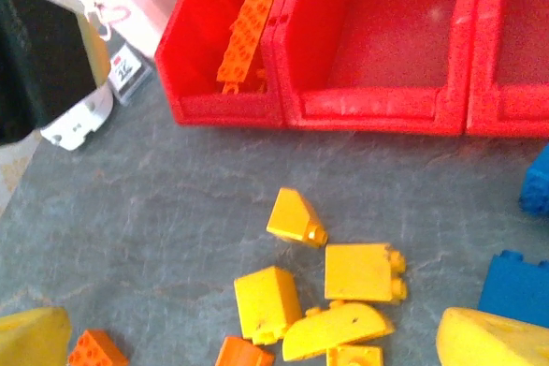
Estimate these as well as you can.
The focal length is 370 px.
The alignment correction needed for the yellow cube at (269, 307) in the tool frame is 1.0 cm right and 9.9 cm down.
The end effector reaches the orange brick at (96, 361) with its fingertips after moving 13.2 cm left, 19.2 cm down and 14.1 cm forward.
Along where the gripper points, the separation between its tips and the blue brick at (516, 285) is 6.9 cm.
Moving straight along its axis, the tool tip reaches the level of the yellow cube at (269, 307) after 10.8 cm.
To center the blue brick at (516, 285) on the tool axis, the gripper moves 12.7 cm right and 4.7 cm down.
